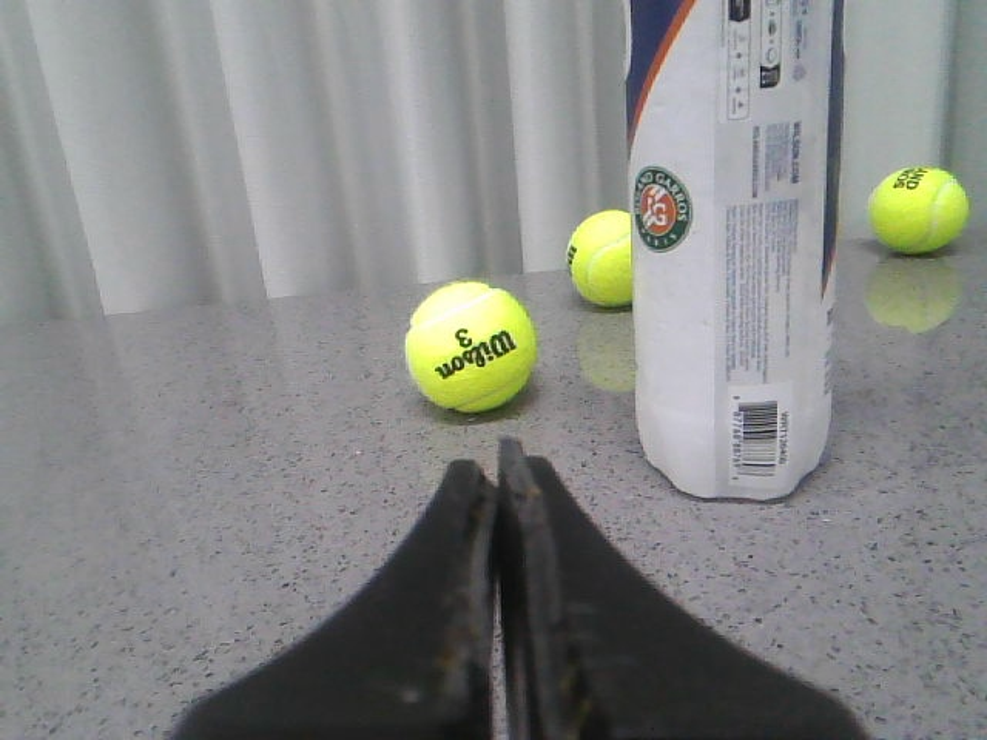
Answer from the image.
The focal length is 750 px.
Operator: What's the camera depth reading for the Wilson ball at pixel (471,347), in cm? A rough figure will do. Answer in a sentence.
Robot: Seen from the camera, the Wilson ball at pixel (471,347) lies at a depth of 37cm.
Operator: How wide is the Wilson ball at pixel (471,347) from the gripper's point of view, in cm? A rough figure will do. Answer in a sentence.
Robot: The Wilson ball at pixel (471,347) measures 7cm across.
